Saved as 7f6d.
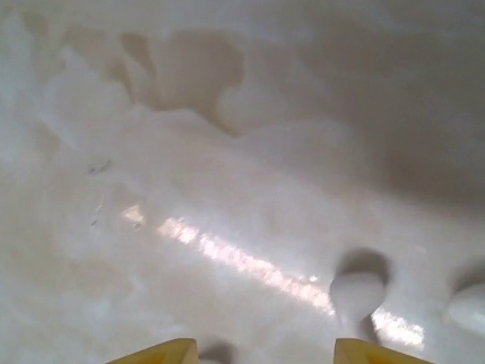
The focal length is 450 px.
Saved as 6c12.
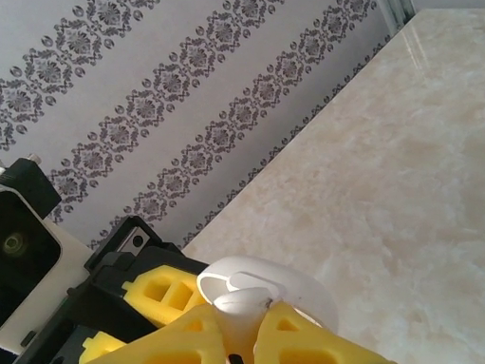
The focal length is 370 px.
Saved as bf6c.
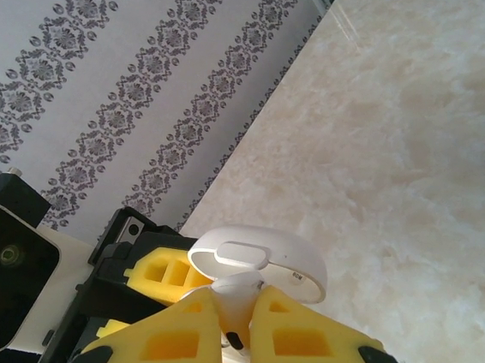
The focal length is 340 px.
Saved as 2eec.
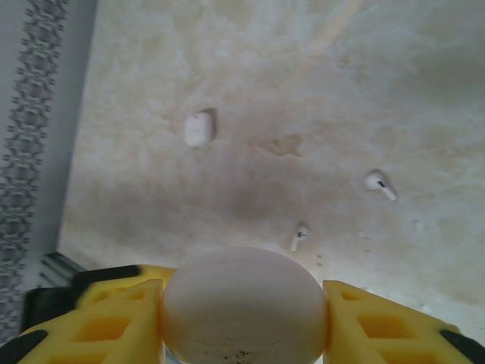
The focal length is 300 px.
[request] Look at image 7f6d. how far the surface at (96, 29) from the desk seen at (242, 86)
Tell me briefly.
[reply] The distance is about 50 mm.
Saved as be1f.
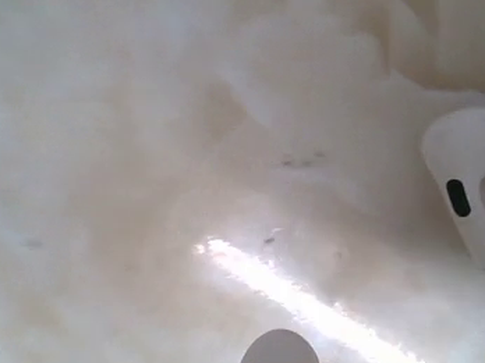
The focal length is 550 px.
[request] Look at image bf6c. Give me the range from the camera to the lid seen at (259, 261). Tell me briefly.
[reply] Close to 95 mm.
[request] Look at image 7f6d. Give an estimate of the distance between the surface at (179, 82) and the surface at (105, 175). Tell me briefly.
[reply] Roughly 43 mm.
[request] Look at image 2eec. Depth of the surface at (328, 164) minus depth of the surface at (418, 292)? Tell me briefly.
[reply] 57 mm more distance.
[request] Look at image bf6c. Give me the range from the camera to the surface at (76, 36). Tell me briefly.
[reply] About 523 mm from the camera.
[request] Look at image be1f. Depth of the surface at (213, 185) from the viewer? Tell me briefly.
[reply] Somewhere near 133 mm.
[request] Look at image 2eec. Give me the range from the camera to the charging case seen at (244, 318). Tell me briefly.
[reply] About 75 mm.
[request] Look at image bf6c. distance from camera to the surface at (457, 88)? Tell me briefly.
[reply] It's roughly 426 mm from the lens.
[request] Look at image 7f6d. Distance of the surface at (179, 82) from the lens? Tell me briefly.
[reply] It's 135 mm away.
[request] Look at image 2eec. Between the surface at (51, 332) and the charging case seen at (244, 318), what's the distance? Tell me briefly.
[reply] Roughly 43 mm in a straight line.
